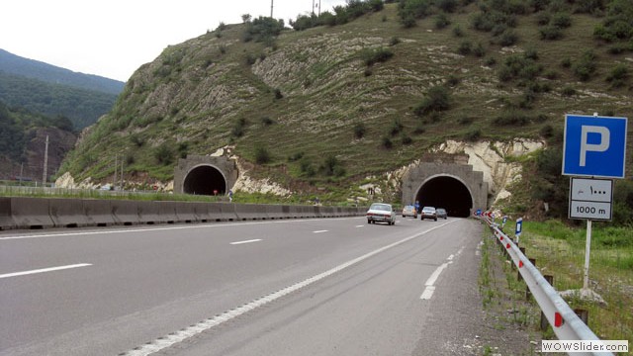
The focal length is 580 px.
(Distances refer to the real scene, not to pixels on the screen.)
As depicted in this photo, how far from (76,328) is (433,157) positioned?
2807 inches

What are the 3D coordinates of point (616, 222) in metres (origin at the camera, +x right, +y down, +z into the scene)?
(21.92, 3.29, 42.34)

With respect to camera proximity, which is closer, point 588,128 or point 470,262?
point 588,128

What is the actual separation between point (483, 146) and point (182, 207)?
2209 inches

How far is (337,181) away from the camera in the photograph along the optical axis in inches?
2874

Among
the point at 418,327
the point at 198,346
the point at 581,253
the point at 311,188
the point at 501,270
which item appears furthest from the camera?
the point at 311,188

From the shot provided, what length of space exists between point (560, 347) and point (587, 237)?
4.85 metres

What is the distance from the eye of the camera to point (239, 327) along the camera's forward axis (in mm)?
6305

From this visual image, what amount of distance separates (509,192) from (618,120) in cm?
6002

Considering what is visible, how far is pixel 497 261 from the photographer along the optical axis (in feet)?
52.6

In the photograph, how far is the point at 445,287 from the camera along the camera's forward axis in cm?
1044

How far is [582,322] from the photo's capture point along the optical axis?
4.38 m

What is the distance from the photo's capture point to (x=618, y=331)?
719 centimetres

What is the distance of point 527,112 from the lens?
78750 mm

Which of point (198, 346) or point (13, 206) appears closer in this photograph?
point (198, 346)

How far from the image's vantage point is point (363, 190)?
71438 millimetres

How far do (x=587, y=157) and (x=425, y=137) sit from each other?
69.8 meters

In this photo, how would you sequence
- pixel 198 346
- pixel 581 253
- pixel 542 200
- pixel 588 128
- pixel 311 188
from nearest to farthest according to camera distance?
pixel 198 346, pixel 588 128, pixel 581 253, pixel 542 200, pixel 311 188

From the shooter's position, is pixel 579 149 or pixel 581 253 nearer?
pixel 579 149

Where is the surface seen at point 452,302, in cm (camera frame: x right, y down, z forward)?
(209, 191, 893)

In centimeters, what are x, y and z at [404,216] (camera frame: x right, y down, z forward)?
(846, 368, 5603)

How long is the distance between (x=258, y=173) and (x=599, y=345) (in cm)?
7440

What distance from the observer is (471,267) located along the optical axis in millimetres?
14039
